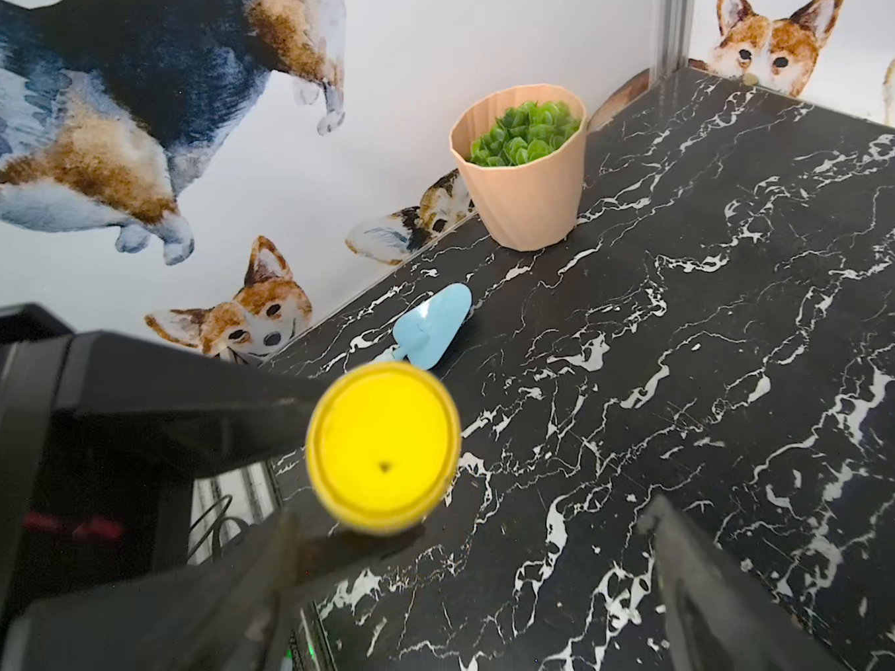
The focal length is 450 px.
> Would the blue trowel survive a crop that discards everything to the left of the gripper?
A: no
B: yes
A
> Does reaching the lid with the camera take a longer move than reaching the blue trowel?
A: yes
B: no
B
